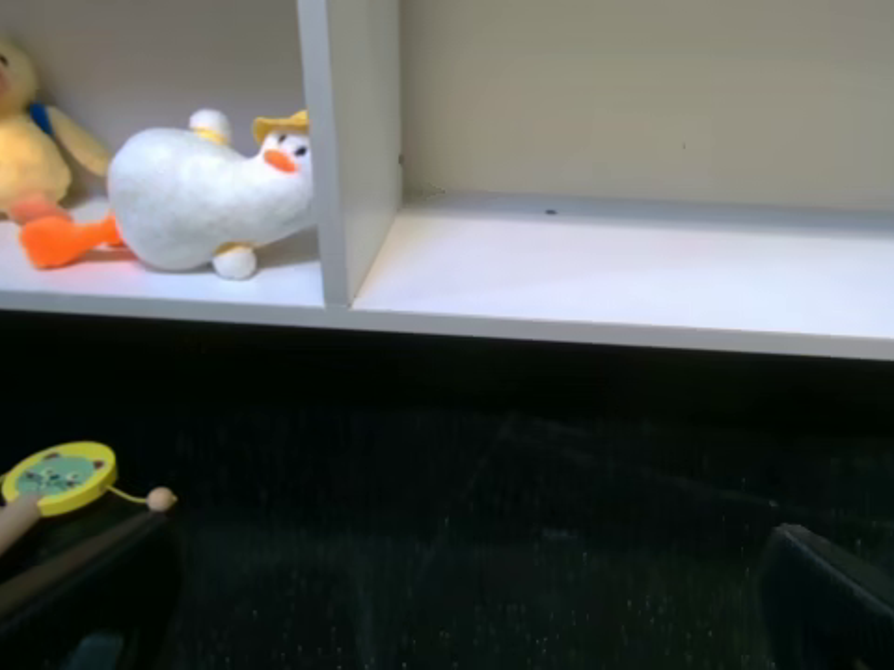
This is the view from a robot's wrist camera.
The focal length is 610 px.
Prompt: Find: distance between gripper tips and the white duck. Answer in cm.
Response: 27.2

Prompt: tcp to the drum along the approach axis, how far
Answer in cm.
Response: 14.7

